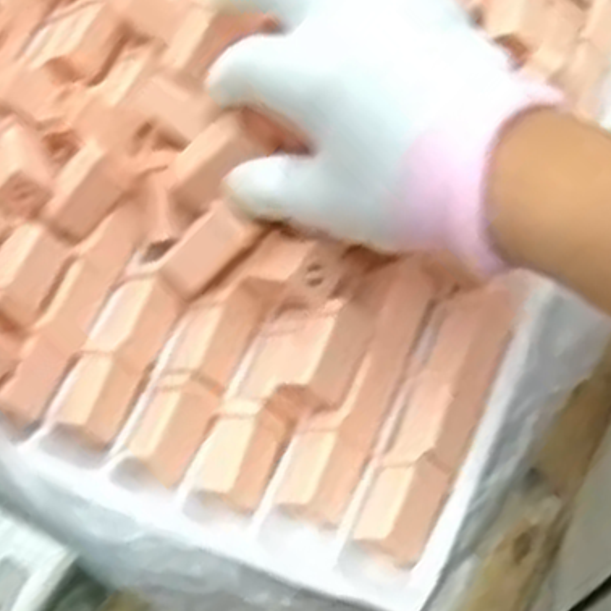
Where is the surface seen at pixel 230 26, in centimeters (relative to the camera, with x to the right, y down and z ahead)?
(-2.8, -10.5, 46.8)

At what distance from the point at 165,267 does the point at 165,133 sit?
59 millimetres

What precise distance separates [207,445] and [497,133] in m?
0.150

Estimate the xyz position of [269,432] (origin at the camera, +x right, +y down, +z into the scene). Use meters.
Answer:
(-0.013, 0.046, 0.446)

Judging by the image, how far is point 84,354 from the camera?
45.7 centimetres

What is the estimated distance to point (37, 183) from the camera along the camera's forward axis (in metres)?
0.473

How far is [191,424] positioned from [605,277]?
0.514 feet

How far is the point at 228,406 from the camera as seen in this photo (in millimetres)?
445

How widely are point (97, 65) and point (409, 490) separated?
0.732ft

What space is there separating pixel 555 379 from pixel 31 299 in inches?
7.60

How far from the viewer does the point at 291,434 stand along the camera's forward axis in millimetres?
451

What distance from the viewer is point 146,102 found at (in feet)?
1.590

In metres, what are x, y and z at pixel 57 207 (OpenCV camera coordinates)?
(-0.093, -0.037, 0.470)

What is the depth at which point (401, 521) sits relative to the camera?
0.420 meters

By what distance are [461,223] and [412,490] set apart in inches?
3.82

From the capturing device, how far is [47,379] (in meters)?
0.453

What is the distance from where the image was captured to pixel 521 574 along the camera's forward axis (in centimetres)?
41.7

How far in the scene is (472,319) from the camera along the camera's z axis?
0.461 meters
